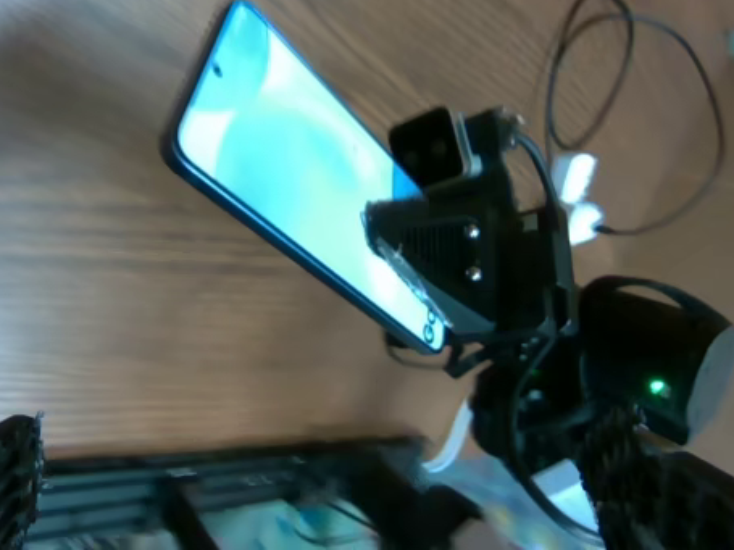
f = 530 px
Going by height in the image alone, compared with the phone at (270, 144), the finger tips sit lower.
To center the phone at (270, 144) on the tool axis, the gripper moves 1.0 centimeters to the left and 2.9 centimeters up.
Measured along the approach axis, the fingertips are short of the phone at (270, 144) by 10.7 centimeters.
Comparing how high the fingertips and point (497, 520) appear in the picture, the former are higher.
